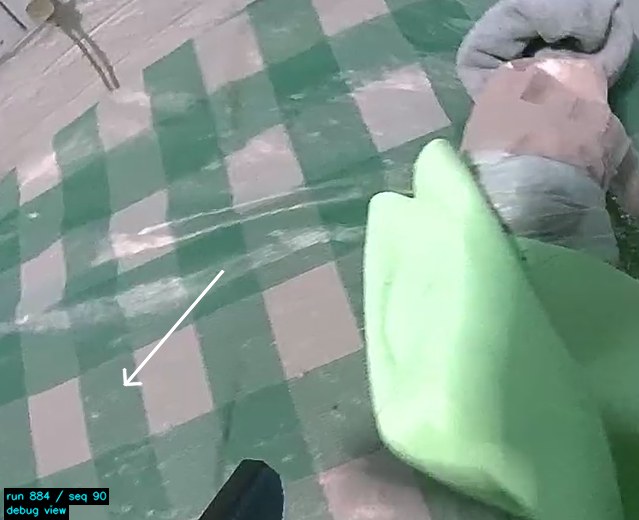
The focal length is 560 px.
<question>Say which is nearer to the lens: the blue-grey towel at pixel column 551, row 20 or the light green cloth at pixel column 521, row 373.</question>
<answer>light green cloth</answer>
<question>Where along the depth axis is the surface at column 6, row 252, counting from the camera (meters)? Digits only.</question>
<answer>0.255</answer>
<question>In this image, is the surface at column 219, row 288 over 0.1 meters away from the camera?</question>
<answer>yes</answer>
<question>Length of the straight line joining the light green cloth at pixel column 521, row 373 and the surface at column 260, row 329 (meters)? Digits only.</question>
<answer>0.111</answer>
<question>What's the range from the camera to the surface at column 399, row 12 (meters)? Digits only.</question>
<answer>0.228</answer>
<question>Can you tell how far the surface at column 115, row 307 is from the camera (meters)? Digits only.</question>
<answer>0.223</answer>
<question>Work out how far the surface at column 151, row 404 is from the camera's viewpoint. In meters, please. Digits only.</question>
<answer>0.201</answer>
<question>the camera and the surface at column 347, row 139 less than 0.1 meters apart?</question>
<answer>no</answer>
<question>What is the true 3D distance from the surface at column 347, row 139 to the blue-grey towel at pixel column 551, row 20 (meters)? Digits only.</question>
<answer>0.091</answer>
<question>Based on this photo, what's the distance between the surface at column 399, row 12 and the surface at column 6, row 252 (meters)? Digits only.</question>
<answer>0.221</answer>
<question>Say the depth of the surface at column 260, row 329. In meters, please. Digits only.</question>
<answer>0.200</answer>
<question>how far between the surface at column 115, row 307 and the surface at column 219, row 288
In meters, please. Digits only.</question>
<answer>0.050</answer>
